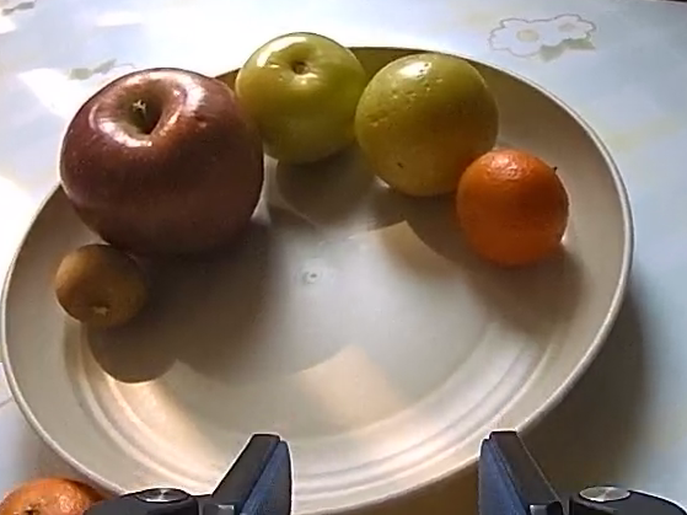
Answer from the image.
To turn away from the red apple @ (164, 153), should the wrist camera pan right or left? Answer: right
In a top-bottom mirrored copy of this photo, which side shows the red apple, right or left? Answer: left
